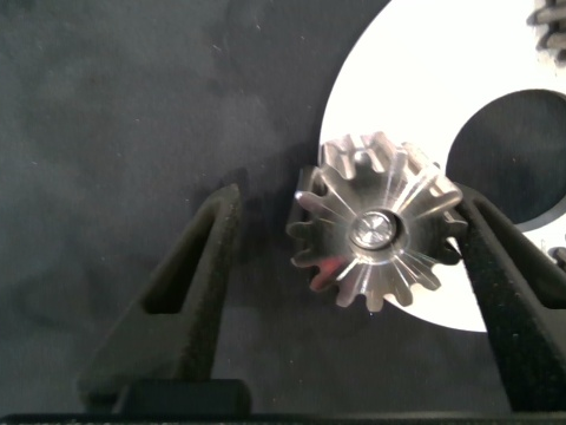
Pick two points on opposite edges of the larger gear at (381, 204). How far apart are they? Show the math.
Actual size ≈ 4.2 cm
Endpoints: (361, 293), (395, 146)
Size in the image = √((395 - 361)² + (293 - 146)²) = 151 px
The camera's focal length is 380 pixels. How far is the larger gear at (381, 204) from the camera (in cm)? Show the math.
Depth = focal length · actual size / size in the image = 380 · 4.2 / 151 = 10.6 cm
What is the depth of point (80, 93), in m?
0.134
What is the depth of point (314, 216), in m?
0.103
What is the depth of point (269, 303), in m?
0.162
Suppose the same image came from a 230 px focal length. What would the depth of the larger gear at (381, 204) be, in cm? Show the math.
Depth = focal length · actual size / size in the image = 230 · 4.2 / 151 = 6.4 cm
